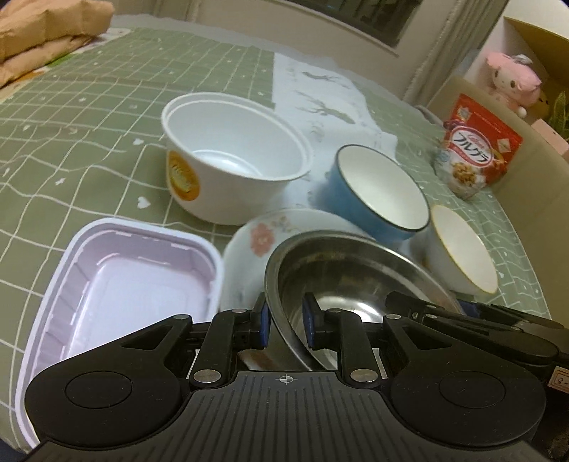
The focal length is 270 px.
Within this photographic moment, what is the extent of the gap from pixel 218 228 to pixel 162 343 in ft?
0.598

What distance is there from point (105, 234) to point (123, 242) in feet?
0.052

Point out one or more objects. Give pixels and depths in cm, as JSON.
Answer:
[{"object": "lilac tray", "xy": [121, 284], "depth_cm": 17.2}, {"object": "flowered plate", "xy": [260, 242], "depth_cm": 23.4}]

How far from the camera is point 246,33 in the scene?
5.220 ft

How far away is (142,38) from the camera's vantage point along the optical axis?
0.570 metres

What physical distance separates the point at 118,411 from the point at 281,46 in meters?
1.248

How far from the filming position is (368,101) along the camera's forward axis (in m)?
0.772

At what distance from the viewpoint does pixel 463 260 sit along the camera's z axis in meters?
0.344

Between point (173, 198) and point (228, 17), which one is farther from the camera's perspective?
point (228, 17)

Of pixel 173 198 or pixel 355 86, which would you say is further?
pixel 355 86

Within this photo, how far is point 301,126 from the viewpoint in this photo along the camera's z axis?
0.395m

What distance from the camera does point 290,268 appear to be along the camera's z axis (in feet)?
0.595

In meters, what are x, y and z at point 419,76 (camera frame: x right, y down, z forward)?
(1.064, -1.249, 1.618)

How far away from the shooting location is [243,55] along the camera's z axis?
2.184 feet

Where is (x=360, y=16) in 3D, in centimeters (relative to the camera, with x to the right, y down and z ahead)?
(60.4, -172.3, 149.4)

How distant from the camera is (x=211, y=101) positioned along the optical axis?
0.255 meters

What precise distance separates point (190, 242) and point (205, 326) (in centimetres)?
8.9

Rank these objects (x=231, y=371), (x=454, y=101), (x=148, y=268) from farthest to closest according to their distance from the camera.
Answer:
(x=454, y=101)
(x=148, y=268)
(x=231, y=371)
